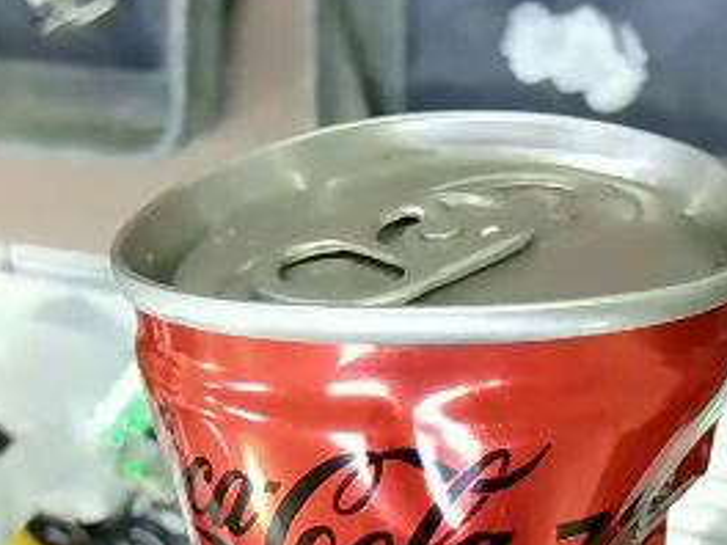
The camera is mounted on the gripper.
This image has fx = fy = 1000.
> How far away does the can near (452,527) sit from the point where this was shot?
The can near (452,527) sits 3.5 inches from the camera.
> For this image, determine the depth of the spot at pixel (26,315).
Seen from the camera, the spot at pixel (26,315) lies at a depth of 34.4 inches.
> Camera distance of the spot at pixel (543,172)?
The depth of the spot at pixel (543,172) is 5.1 inches.
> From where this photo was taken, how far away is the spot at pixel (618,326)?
As far as I can tell, the spot at pixel (618,326) is 3.4 inches from the camera.
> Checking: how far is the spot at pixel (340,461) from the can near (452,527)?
The vector from the spot at pixel (340,461) to the can near (452,527) has a length of 0.5 inches.
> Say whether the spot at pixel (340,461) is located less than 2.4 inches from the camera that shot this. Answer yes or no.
no
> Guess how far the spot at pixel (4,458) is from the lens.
The distance from the camera to the spot at pixel (4,458) is 27.6 inches.
